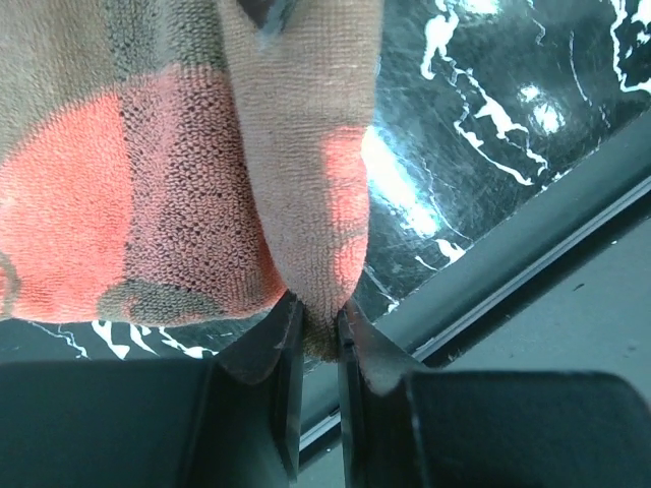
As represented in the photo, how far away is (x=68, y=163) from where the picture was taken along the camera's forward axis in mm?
132

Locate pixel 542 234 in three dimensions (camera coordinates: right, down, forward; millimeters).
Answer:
(98, -6, 180)

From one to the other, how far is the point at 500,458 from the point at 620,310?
0.695 ft

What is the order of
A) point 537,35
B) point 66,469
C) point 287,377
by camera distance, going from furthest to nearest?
point 537,35
point 287,377
point 66,469

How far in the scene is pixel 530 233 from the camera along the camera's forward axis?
0.18 m

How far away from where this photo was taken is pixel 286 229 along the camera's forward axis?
0.411ft

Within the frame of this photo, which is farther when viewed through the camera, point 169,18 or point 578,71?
point 578,71

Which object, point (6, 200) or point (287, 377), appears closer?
point (287, 377)

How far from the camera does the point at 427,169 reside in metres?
0.16

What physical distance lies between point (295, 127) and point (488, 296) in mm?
128

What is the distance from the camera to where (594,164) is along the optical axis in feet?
0.55

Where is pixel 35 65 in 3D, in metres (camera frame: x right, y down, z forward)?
(-0.092, -0.057, 0.124)

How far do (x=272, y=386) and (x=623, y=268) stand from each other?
0.19 metres

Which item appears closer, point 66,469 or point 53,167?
point 66,469

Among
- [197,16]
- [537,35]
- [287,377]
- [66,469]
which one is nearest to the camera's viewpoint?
[66,469]

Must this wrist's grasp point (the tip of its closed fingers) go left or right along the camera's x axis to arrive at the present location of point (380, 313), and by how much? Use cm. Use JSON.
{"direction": "right", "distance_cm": 2.6}

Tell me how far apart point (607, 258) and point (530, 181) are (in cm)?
5.9

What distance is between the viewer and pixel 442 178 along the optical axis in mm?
161

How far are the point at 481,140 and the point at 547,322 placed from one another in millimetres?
98

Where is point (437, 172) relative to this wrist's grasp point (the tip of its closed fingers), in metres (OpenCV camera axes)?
(0.047, -0.050, 0.011)

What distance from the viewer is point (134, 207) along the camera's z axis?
139 millimetres

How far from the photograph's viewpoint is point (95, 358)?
0.560ft

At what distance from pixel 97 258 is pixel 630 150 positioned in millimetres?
221

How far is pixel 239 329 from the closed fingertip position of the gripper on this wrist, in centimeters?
4.7

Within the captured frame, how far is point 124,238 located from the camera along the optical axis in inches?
5.61

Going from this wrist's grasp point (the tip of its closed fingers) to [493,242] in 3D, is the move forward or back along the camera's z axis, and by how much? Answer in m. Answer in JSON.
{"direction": "forward", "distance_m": 0.027}

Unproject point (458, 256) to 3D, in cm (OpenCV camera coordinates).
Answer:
(5.8, 0.4, 17.5)
